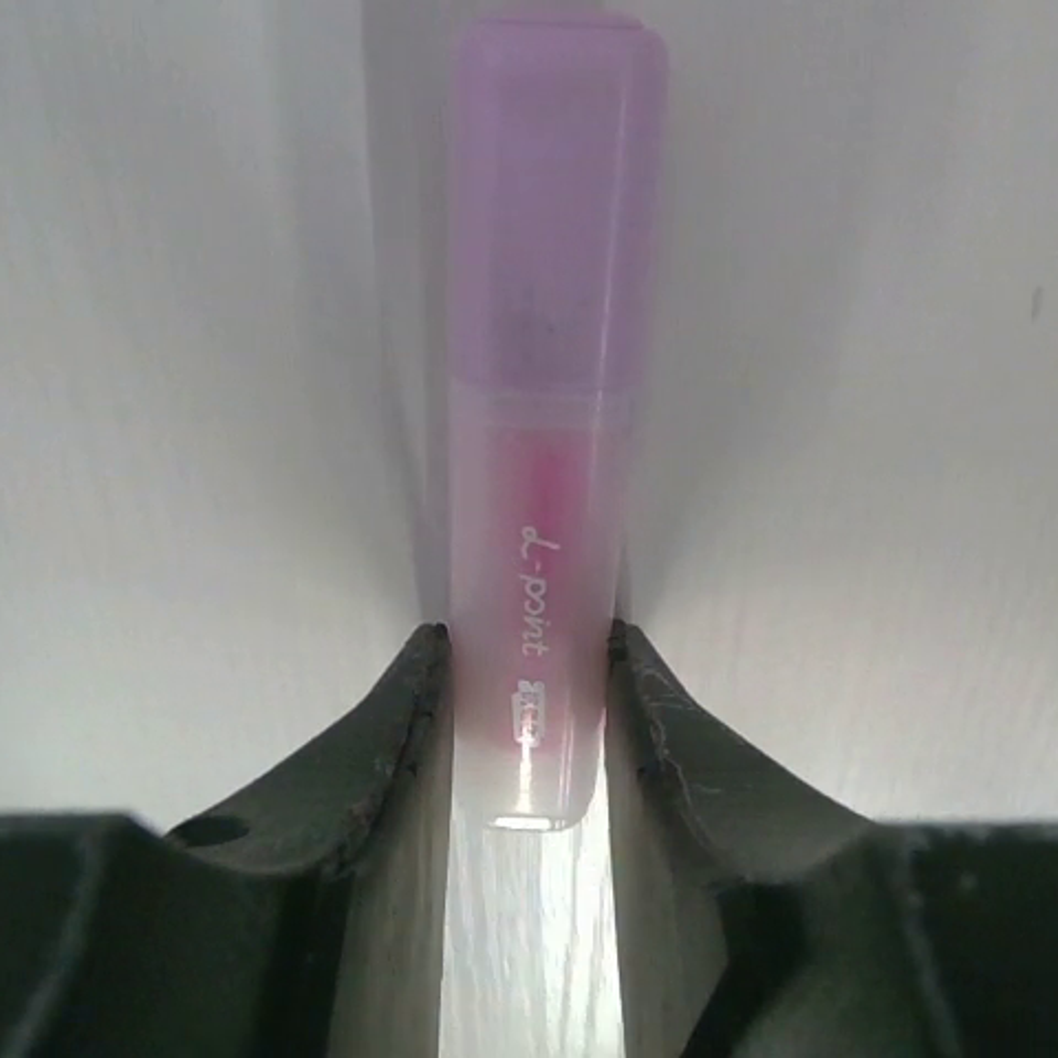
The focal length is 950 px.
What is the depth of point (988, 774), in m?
0.156
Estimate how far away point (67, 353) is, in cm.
13.5
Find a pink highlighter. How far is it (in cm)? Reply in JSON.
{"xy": [560, 76], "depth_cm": 10.0}
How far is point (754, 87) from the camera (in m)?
0.111
